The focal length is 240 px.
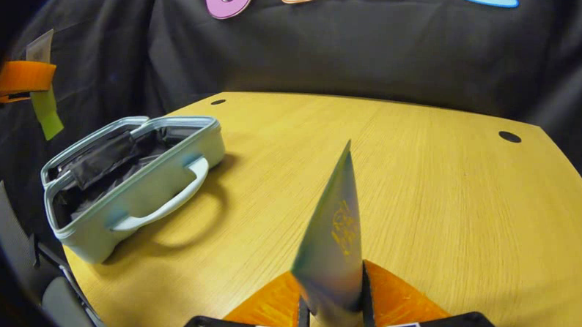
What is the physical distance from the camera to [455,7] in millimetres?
352

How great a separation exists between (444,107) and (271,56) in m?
0.550

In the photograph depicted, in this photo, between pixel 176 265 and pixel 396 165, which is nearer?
pixel 176 265

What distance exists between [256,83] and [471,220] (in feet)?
2.468

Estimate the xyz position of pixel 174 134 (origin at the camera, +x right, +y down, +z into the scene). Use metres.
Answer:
(-0.237, -0.064, 0.425)

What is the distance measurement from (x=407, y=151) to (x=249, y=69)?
0.609 metres

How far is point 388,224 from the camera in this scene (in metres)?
0.239

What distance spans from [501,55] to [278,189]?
0.651 m

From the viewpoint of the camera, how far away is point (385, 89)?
22.72 inches

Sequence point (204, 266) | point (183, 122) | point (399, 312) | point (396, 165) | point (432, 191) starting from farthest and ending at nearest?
point (183, 122) > point (396, 165) > point (432, 191) > point (204, 266) > point (399, 312)

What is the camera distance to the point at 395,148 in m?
0.377

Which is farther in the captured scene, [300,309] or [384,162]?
[384,162]

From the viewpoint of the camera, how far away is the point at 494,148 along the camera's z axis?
1.065 feet

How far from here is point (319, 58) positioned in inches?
24.16

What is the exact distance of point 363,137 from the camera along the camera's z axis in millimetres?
424

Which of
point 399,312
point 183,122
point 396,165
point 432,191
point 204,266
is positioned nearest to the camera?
point 399,312

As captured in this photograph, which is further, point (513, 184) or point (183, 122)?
point (183, 122)

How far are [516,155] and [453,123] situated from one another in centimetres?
17.5

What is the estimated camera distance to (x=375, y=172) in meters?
0.328

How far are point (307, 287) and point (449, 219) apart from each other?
0.777 ft

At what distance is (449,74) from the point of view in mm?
462

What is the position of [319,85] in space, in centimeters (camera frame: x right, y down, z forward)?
(8.0, -26.5, 66.4)

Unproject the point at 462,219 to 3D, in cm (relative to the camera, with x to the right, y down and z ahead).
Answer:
(20.1, 7.9, 21.6)
